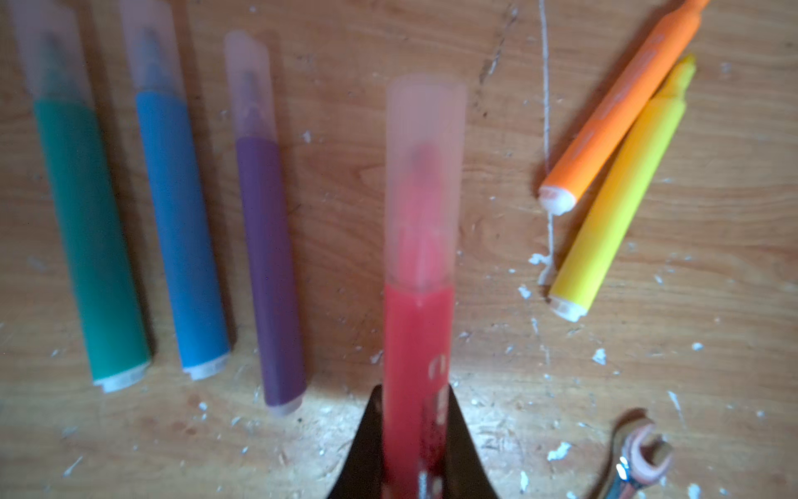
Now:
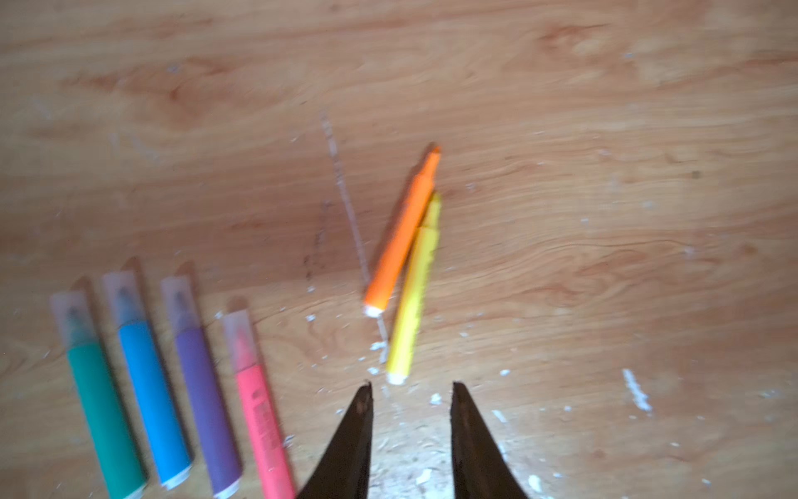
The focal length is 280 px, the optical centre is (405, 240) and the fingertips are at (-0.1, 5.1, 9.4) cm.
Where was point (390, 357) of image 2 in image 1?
[561, 279]
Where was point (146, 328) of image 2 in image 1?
[185, 114]
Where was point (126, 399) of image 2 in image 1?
[135, 223]
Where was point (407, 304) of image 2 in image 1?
[611, 209]
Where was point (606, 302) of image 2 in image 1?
out of view
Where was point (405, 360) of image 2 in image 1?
[592, 289]
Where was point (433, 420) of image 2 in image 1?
[589, 383]
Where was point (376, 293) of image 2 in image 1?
[571, 180]
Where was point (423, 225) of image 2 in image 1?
[662, 96]
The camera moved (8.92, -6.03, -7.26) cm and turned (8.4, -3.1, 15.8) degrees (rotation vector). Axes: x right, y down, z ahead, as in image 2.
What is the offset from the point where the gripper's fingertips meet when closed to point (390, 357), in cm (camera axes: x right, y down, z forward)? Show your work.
Match in image 1: (561, 279)
Lens distortion: small
Corrected for the turn = (561, 279) rotated by (-8.4, 3.1, -15.8) degrees = (596, 274)
Disparity in x = 596 - 390 = 206 px
Pixels from centre = 596 - 405 = 191 px
Depth = (focal length × move right - pixels from centre × move ahead) / disparity = (280 × 8.92 - 191 × (-7.26)) / 206 = (2497.6 - (-1386.66)) / 206 = 3884.26 / 206 = 18.9 cm
Right of the camera ≈ -1.1 cm
Down from the camera ≈ 7.4 cm
From the fingertips = (right, down, depth) - fingertips = (-1.1, 7.4, 18.9) - (-0.1, 5.1, 9.4) = (-1.0, 2.3, 9.5) cm
Between the fingers? no
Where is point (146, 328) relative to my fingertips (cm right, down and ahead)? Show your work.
Match in image 1: (185, 114)
Lens distortion: small, but non-square pixels can throw off triangulation
Estimated depth ≈ 18.8 cm
Right of the camera ≈ -17.5 cm
Down from the camera ≈ 5.6 cm
From the fingertips = (right, down, depth) - fingertips = (-17.5, 5.6, 18.8) - (-0.1, 5.1, 9.4) = (-17.4, 0.5, 9.4) cm
Between the fingers? no
